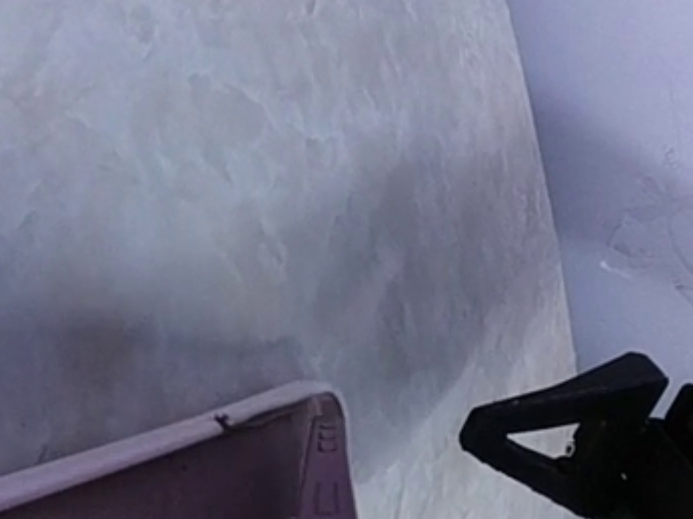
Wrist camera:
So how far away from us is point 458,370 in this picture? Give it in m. about 0.330 m
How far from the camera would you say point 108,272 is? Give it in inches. about 5.9 in
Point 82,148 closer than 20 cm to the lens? yes
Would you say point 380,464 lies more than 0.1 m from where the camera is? yes
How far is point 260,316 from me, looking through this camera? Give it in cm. about 19.9 cm
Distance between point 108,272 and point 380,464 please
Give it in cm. about 14.1 cm
